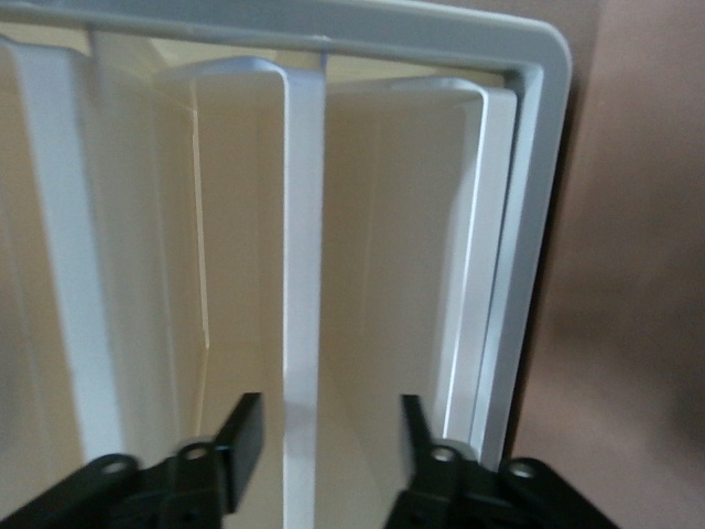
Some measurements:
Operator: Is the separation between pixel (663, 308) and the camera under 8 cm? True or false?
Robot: False.
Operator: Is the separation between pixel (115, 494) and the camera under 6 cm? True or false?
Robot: False.
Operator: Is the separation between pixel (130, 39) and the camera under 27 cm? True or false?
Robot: True.
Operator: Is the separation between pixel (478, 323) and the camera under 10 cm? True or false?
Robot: False.
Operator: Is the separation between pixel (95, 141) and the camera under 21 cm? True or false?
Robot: True.
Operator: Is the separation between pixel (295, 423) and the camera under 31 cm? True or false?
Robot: True.
